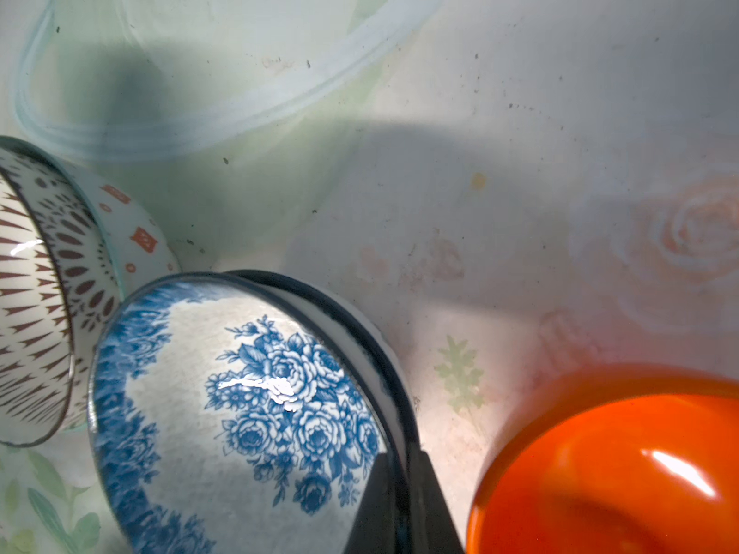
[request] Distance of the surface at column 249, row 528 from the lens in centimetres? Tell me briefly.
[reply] 12.3 centimeters or so.
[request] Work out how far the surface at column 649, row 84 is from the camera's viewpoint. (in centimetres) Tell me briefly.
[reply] It's 11.2 centimeters away.
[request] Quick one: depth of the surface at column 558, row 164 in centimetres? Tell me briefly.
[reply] Around 12.4 centimeters.
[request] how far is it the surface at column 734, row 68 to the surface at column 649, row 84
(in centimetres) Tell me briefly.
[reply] Roughly 2.6 centimeters.
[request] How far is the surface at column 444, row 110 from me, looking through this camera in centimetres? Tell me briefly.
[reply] Maybe 13.6 centimeters.
